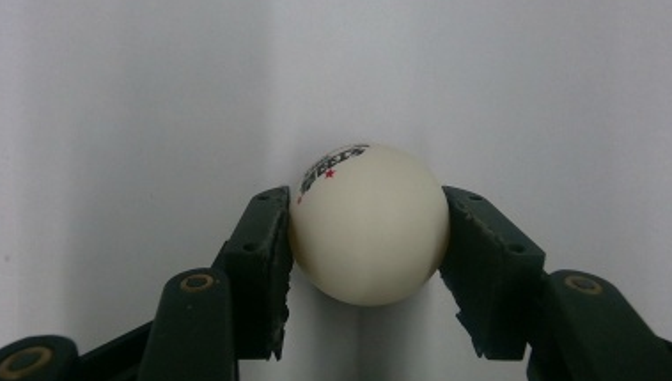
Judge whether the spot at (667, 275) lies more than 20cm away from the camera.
Nope
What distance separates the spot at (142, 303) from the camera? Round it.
12cm
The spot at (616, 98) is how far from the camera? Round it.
12cm
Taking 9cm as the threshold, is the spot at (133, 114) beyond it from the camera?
Yep
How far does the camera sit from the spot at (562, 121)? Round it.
12cm
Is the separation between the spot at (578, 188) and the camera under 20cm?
Yep
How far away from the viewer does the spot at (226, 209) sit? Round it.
12cm
